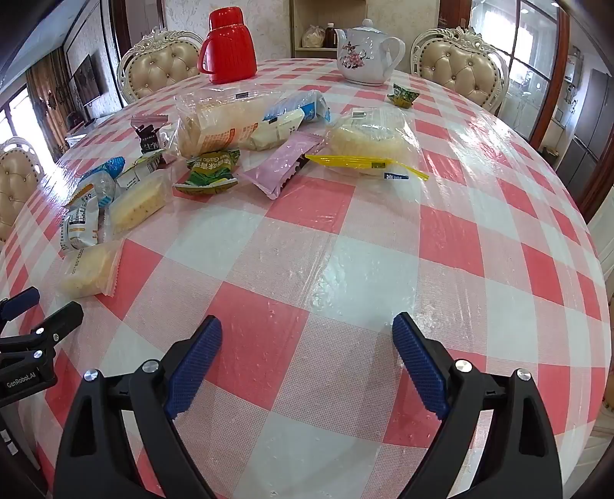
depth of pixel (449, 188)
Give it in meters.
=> About 0.19 m.
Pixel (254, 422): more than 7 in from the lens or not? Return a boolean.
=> False
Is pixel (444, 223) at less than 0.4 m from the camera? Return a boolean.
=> True
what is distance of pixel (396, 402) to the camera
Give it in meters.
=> About 0.09 m.
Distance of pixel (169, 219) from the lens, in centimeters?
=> About 17 cm.
